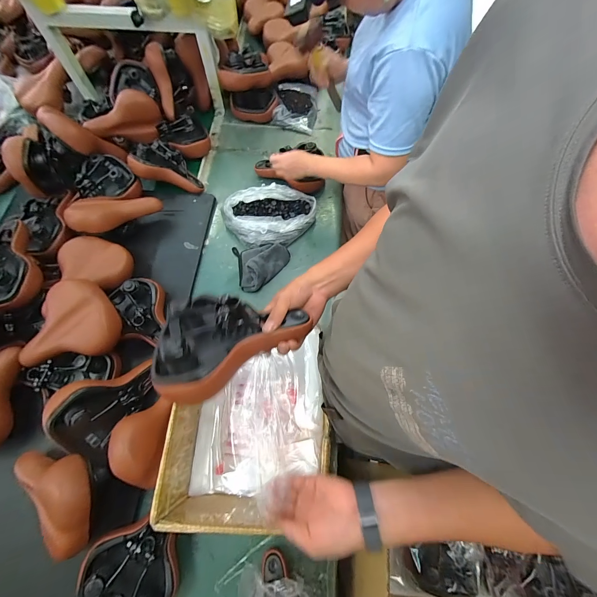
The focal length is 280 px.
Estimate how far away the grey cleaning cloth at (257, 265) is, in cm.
87.9
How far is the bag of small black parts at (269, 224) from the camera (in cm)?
94.2
